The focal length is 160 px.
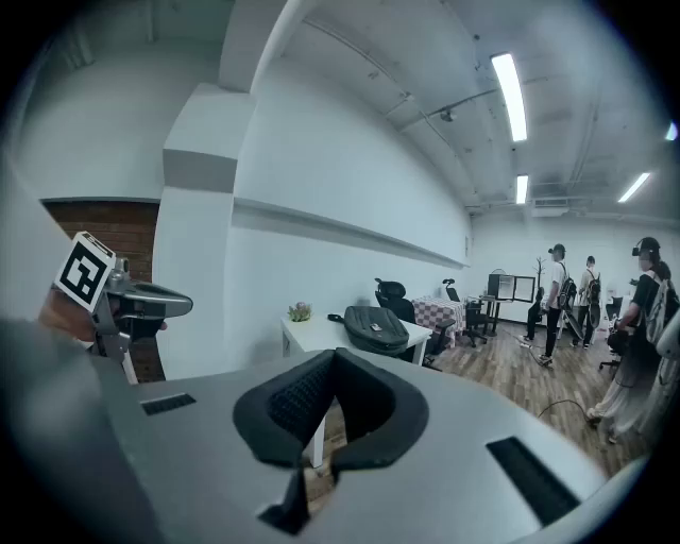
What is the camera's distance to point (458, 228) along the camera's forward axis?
123.33 inches

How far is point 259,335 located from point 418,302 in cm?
202.0

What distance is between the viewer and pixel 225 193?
2.421 feet

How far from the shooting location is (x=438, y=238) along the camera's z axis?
2.406 meters

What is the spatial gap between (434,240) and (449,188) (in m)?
1.675

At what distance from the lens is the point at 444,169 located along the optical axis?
2.460 meters

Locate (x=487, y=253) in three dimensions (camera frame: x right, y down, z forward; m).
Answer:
(4.031, -0.412, 3.428)

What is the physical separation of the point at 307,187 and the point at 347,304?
108.3 centimetres

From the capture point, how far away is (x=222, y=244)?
2.486ft

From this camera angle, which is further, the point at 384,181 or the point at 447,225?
the point at 447,225

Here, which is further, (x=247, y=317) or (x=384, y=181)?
(x=384, y=181)

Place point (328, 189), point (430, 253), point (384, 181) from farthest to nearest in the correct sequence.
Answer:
point (430, 253) → point (384, 181) → point (328, 189)

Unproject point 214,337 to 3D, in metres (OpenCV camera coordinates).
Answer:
(-0.709, 0.393, 0.742)

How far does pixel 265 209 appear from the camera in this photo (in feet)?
3.420

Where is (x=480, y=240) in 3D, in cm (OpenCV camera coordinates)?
(399.8, -78.5, 361.1)

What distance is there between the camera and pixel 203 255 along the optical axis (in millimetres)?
703

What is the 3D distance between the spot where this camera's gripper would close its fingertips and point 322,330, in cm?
79.7

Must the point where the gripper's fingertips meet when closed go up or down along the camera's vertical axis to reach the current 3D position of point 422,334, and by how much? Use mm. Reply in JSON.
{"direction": "down", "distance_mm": 342}

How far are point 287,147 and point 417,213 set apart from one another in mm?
1744

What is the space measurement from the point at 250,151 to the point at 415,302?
8.166 ft

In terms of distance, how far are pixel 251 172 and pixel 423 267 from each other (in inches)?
99.97

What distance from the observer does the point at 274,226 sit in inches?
43.30

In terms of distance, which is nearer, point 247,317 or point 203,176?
point 203,176

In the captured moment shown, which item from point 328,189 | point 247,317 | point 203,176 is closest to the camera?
point 203,176

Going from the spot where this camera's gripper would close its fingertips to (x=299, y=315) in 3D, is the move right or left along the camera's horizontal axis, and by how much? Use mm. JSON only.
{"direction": "left", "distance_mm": 236}

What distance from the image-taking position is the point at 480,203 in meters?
3.235

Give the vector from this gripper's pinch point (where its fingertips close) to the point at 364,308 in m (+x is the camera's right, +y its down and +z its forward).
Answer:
(0.180, 0.208, 0.912)
